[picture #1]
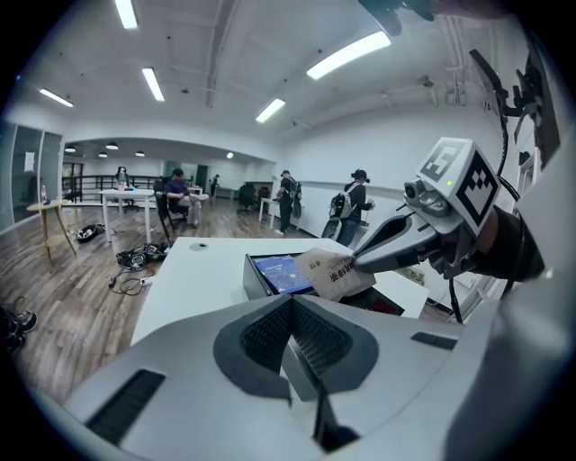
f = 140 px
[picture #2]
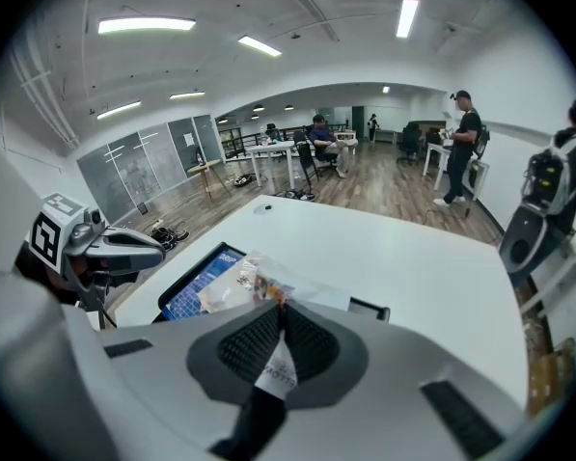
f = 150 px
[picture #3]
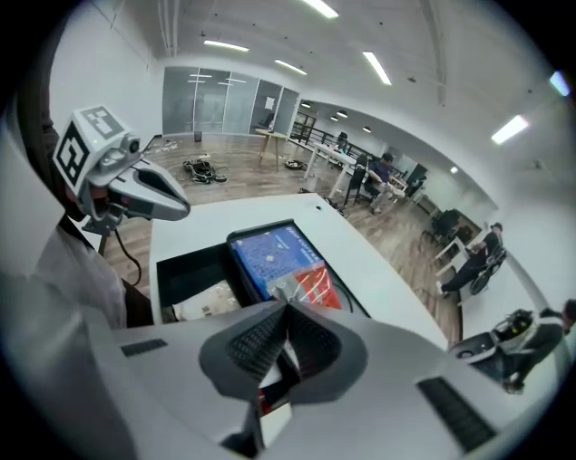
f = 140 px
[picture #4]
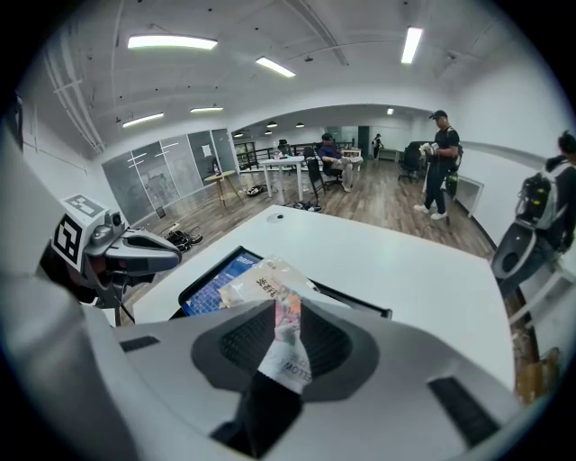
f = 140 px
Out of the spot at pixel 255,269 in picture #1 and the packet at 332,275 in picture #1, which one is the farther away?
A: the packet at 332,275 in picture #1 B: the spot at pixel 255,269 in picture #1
B
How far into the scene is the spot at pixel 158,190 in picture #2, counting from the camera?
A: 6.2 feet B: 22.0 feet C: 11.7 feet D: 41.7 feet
C
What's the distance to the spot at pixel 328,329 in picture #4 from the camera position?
0.2 feet
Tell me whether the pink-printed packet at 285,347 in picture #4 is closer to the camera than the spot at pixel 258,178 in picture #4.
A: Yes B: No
A
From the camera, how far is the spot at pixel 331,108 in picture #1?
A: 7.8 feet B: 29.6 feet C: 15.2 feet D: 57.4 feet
A
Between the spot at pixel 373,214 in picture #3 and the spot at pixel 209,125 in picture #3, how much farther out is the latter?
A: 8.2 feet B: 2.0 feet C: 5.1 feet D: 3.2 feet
D
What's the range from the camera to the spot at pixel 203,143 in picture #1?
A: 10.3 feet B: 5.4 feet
A
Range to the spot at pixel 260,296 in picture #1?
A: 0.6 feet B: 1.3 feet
A
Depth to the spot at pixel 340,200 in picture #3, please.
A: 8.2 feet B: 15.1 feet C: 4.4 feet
A
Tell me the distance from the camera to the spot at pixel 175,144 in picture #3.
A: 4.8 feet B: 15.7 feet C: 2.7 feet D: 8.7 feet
D
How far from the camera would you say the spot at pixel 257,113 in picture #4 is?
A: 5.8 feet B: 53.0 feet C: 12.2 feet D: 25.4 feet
C
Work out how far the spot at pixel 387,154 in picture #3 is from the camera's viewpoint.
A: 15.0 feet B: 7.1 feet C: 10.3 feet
B
